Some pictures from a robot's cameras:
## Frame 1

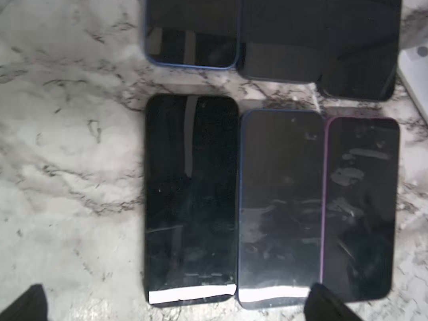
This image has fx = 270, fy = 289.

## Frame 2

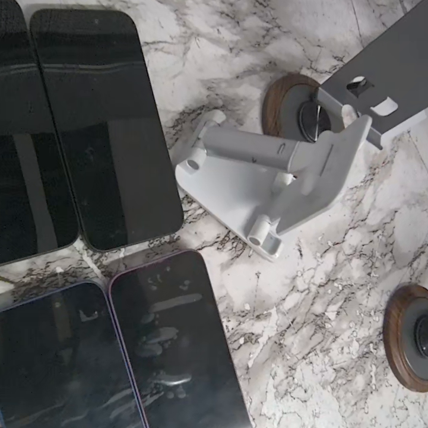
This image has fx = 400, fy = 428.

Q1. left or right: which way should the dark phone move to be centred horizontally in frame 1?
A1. left

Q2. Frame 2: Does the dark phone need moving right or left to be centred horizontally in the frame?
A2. right

